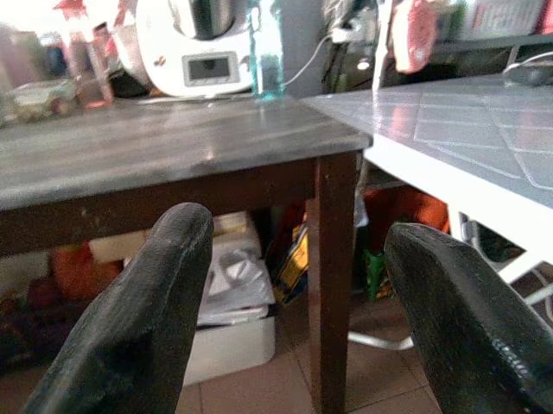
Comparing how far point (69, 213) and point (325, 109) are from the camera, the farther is point (325, 109).
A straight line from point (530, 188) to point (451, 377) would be 12.9 inches long.
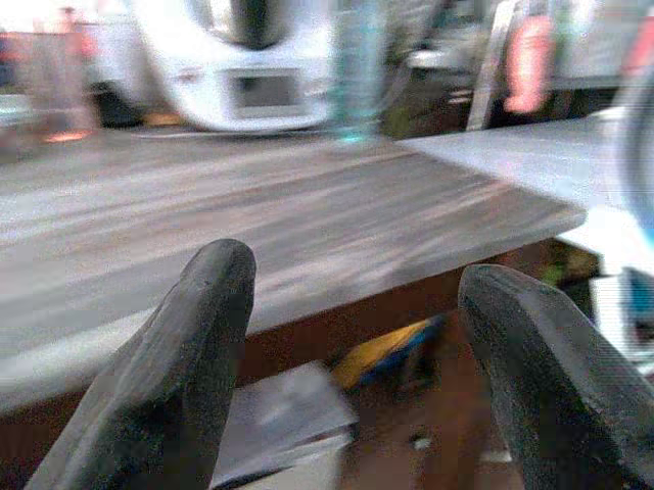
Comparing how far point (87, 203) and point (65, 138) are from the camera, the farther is point (65, 138).
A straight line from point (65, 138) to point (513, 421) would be 27.6 inches long.
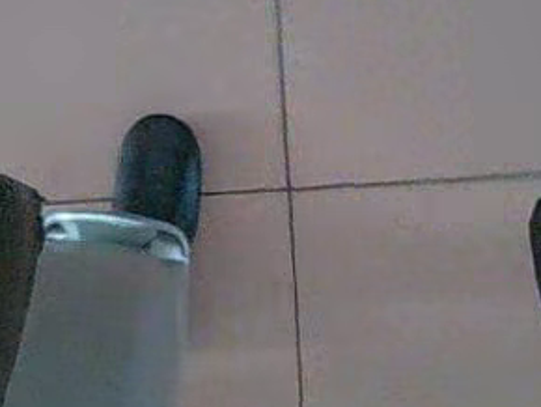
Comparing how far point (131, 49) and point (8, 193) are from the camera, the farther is point (131, 49).
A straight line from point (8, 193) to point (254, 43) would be 22.7 inches long.
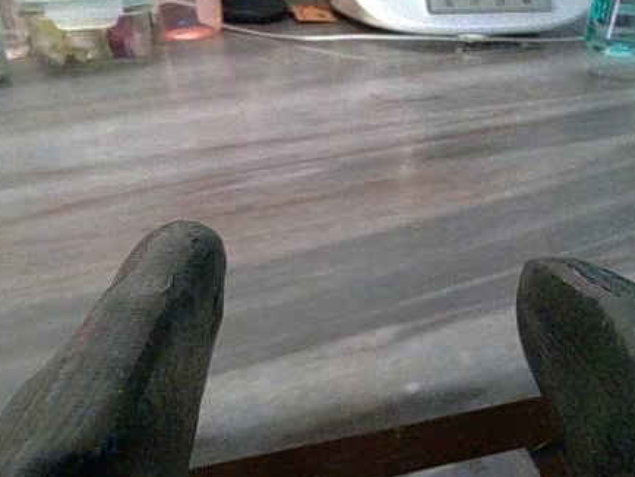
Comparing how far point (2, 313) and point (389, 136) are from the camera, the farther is point (389, 136).
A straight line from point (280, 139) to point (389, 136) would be 2.7 inches long.
